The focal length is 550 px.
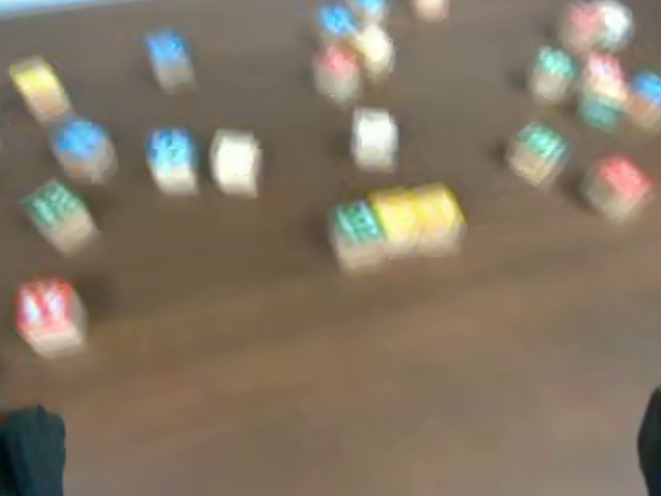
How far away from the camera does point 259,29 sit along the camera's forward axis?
0.58 m

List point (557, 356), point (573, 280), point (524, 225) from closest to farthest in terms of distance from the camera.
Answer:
point (557, 356), point (573, 280), point (524, 225)

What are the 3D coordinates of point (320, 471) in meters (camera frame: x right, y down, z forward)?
(-0.006, 0.133, 0.329)

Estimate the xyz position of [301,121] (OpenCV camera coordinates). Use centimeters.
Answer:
(-2.6, -11.7, 50.4)

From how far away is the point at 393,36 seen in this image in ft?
1.92

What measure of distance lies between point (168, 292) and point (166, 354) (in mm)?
49

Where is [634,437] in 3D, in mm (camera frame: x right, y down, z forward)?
(194, 121, 348)

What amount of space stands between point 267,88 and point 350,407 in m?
0.32

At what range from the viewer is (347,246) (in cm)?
39.8

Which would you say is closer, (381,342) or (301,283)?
(381,342)

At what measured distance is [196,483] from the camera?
323mm

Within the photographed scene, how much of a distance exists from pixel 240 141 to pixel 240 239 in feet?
0.27

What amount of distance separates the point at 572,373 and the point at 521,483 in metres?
0.09

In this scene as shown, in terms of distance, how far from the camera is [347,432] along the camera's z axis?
0.34 metres

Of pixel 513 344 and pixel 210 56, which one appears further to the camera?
pixel 210 56

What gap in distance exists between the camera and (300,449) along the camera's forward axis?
0.34m

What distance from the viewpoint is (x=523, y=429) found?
349 millimetres

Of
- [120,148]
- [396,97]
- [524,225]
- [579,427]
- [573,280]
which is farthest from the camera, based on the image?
[396,97]

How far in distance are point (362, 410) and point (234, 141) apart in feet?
0.76

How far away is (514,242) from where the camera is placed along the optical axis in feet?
1.42

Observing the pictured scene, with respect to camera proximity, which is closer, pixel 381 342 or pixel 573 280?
pixel 381 342

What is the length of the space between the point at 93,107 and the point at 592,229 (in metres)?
0.45

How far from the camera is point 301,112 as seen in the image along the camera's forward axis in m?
0.51
